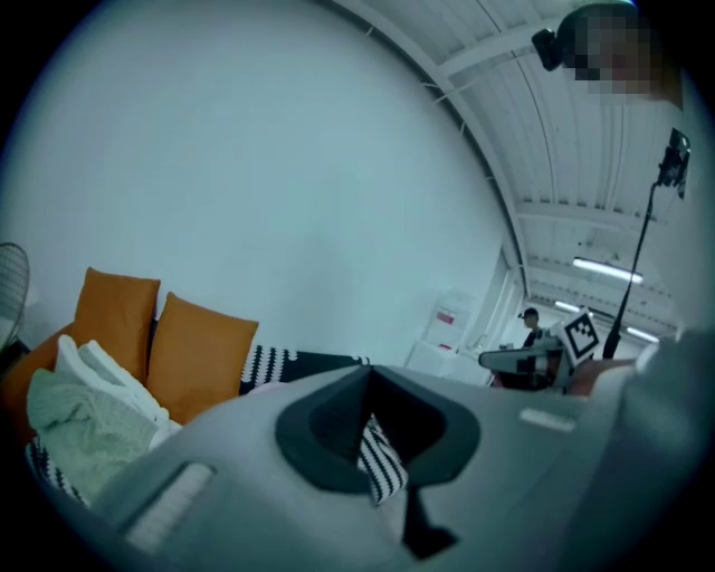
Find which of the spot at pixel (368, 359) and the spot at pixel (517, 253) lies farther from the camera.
I'd go with the spot at pixel (517, 253).
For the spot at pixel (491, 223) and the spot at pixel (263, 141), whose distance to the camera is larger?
It's the spot at pixel (491, 223).
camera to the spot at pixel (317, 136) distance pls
The depth is 721 mm.
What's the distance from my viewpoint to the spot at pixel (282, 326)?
888 mm.
